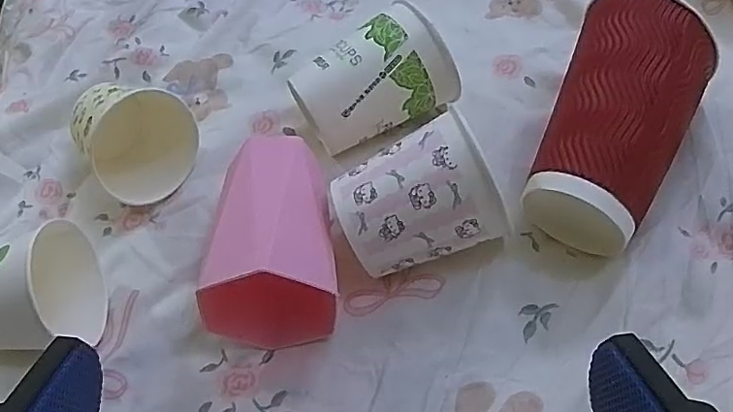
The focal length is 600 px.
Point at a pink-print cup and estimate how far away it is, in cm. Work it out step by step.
Position in the image: (423, 210)
Edges: (343, 233), (487, 168)
Apparent size = sqrt((487 - 343)**2 + (233 - 168)**2) = 158 px
True size ~ 7.1 cm
Distance from the camera = focal length * true size / apparent size = 600 * 7.1 / 158 = 27.0 cm
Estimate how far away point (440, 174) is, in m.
0.260
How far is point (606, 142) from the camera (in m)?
0.264
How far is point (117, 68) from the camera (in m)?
0.428
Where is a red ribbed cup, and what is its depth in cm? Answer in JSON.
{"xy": [625, 118], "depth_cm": 26.6}
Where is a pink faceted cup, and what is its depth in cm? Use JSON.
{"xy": [270, 244], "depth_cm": 25.4}
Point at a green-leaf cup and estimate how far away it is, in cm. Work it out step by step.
Position in the image: (373, 89)
Edges: (309, 123), (443, 41)
Apparent size = sqrt((443 - 309)**2 + (123 - 41)**2) = 157 px
True size ~ 8.6 cm
Distance from the camera = focal length * true size / apparent size = 600 * 8.6 / 157 = 32.9 cm
